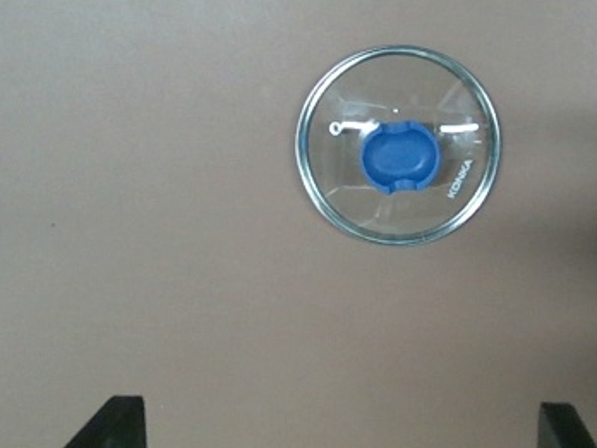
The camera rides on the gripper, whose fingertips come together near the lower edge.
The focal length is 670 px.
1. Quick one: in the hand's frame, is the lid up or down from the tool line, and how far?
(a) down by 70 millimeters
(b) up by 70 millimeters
(b) up by 70 millimeters
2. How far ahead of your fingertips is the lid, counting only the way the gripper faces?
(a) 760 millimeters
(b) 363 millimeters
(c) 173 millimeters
(b) 363 millimeters
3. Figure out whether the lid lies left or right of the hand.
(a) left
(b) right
(b) right
